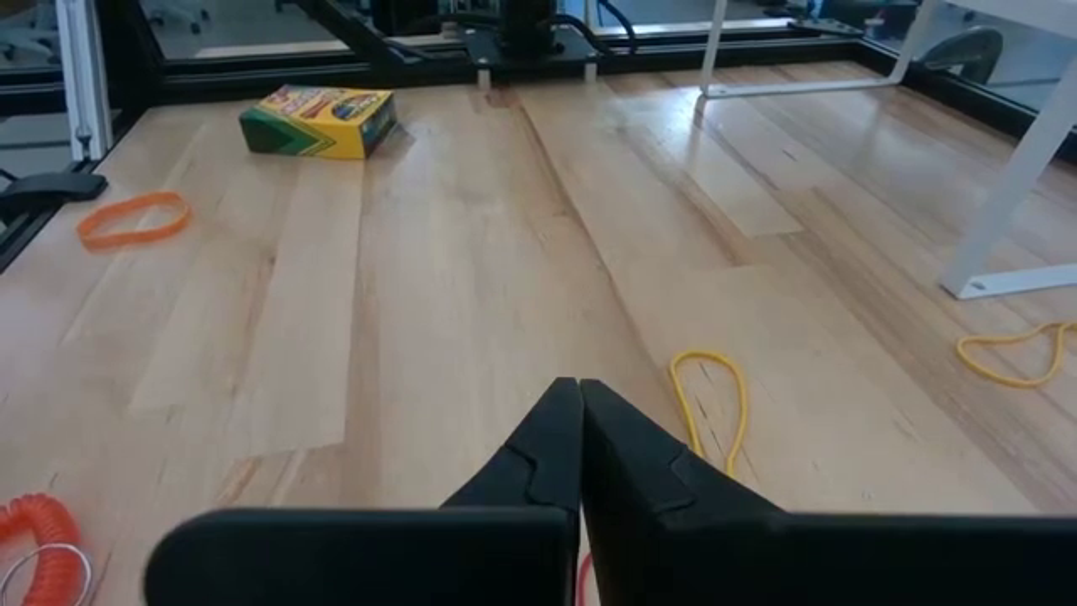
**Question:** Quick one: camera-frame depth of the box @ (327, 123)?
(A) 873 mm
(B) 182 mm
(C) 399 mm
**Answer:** C

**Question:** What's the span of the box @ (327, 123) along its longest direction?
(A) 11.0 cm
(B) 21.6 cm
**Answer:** A

